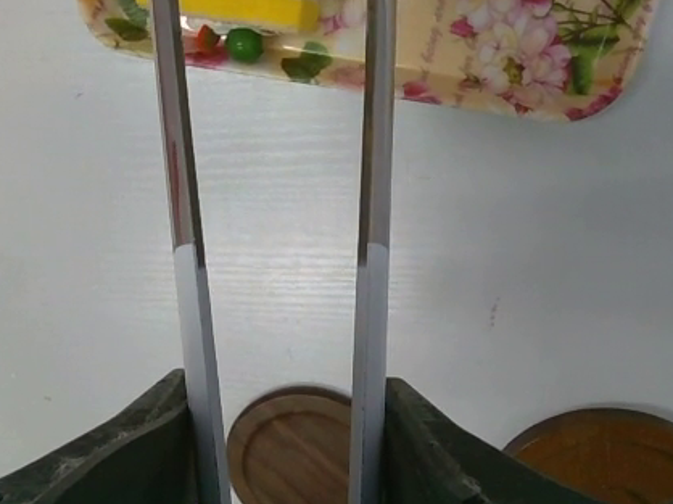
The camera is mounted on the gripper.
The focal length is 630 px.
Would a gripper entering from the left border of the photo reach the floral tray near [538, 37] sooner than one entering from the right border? no
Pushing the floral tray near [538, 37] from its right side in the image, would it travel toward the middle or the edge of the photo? the middle
